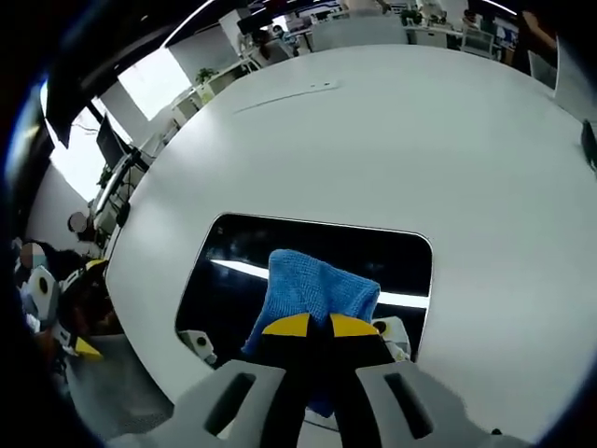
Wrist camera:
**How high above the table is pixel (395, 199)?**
About 0.0cm.

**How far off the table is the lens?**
About 14.6cm.

